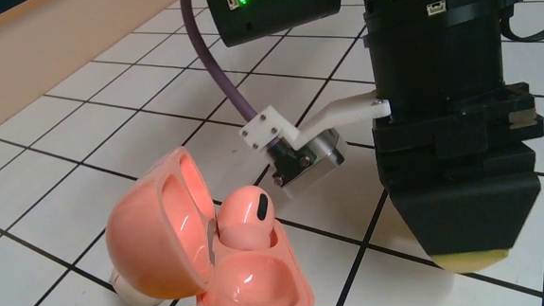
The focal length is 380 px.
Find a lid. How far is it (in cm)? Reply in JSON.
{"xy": [162, 225], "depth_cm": 5.7}
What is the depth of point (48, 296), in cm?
28.0
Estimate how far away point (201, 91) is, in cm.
45.0
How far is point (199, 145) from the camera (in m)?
0.374
